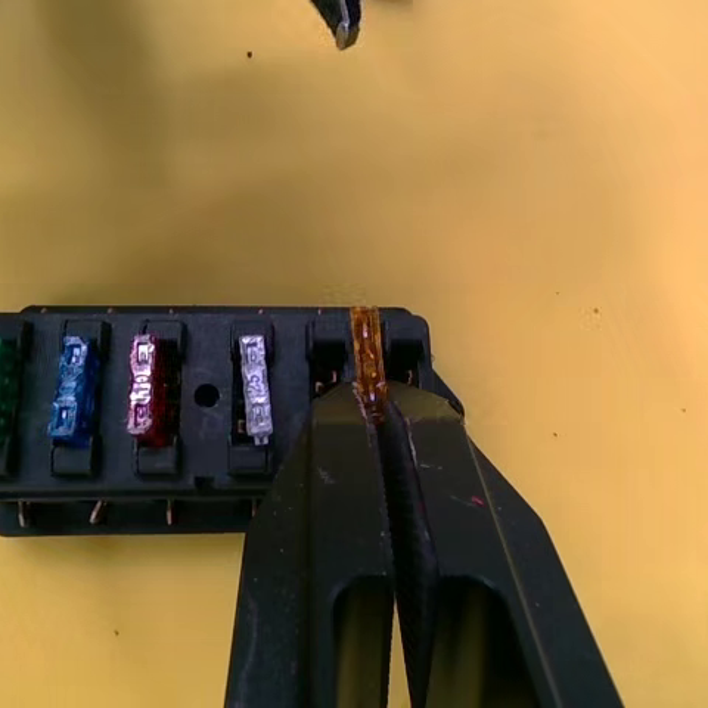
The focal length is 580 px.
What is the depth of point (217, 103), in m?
0.153
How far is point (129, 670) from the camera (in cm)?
11.4
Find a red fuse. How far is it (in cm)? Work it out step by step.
Position in the image: (149, 416)
Endpoints: (150, 335), (150, 446)
Size in the image = 446 - 335 = 111 px
Actual size ≈ 2.0 cm
Distance from the camera = focal length × actual size / size in the image = 580 × 2.0 / 111 = 10.5 cm
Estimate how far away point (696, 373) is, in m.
0.144
